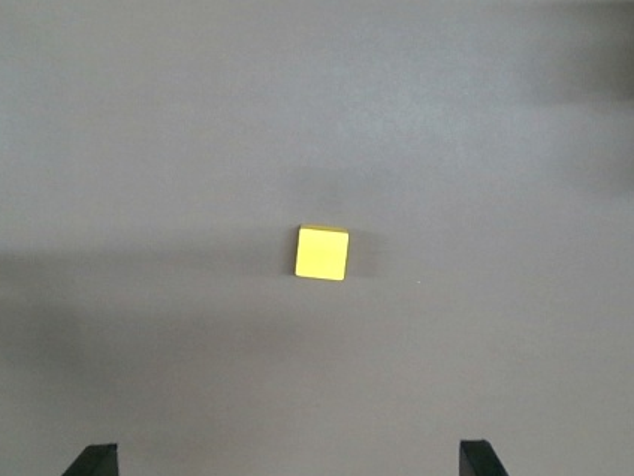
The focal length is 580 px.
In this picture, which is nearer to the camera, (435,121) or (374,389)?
(435,121)

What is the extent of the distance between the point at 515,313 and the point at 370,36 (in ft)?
1.11

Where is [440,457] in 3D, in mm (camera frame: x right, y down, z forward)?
(144, 255, 667)

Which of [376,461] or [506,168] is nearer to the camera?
[506,168]

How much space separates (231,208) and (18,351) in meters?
0.30

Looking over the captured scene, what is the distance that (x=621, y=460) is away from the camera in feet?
2.17

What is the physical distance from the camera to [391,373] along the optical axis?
25.76 inches

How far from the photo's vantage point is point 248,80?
0.61 m

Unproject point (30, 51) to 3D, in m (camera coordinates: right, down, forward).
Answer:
(-0.303, -0.198, 0.616)

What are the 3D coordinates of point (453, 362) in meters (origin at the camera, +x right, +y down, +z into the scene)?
(0.155, 0.141, 0.650)

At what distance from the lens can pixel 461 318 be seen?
0.64m

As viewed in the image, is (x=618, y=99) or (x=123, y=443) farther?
(x=123, y=443)

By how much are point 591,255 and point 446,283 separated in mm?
162

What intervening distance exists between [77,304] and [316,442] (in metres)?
0.31

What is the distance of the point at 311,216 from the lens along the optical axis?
2.075ft

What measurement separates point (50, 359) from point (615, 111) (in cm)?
68.3

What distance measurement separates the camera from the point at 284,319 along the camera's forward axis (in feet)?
2.13

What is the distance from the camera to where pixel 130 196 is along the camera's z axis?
0.64 m

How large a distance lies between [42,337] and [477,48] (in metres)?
0.58

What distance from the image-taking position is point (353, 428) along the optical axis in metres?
0.67

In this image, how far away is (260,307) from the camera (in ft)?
2.13
